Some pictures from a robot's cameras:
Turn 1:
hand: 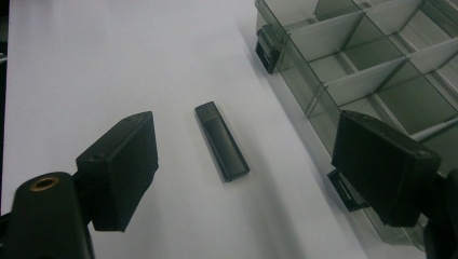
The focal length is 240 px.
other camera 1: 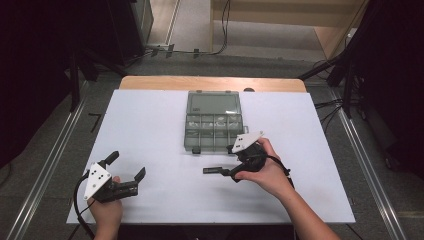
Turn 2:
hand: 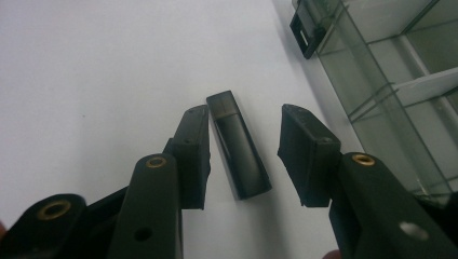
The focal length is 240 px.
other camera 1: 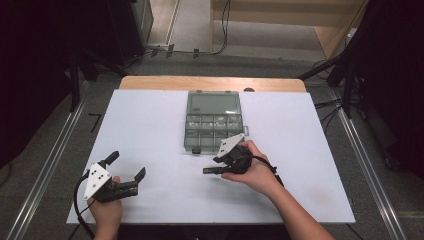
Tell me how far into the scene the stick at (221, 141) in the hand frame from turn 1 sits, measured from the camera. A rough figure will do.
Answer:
16 cm
